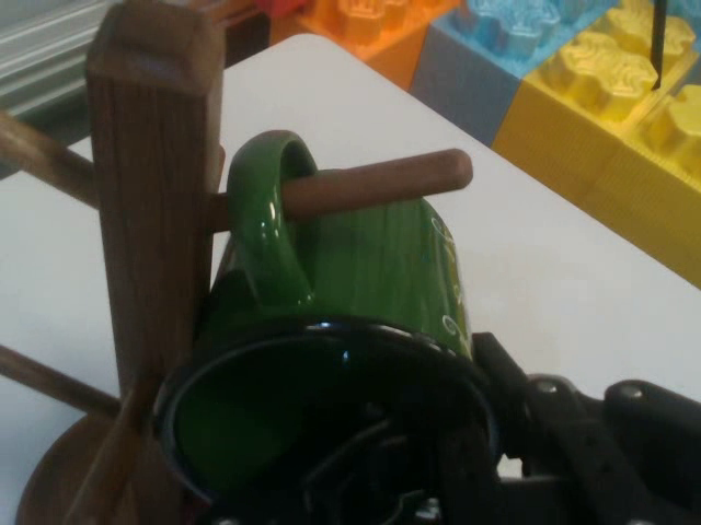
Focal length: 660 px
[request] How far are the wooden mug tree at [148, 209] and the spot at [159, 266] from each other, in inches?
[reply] Around 0.8 inches.
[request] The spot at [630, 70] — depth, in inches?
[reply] Estimated at 38.1 inches.
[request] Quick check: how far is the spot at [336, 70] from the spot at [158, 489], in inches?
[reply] Around 20.5 inches, point to point.
